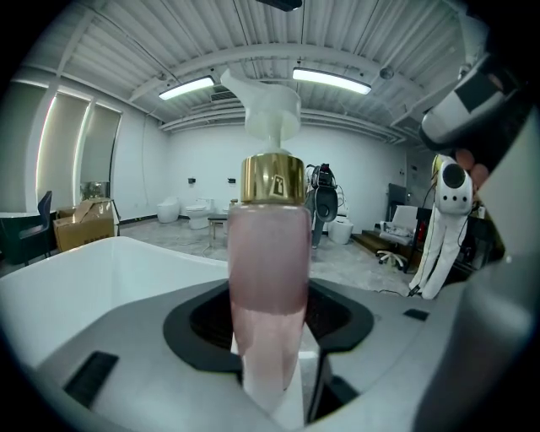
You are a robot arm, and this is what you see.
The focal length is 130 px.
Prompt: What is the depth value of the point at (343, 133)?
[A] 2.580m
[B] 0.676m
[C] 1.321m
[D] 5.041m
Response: A

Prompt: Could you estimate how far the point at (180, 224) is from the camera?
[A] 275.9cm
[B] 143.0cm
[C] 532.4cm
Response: A

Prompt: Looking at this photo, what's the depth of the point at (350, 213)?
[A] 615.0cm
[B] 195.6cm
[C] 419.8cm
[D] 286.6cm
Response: D

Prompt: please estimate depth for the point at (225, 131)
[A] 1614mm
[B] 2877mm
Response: B

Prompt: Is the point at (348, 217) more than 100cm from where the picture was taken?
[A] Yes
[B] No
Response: A

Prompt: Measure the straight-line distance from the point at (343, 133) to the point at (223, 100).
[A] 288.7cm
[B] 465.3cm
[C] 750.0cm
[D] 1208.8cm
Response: A

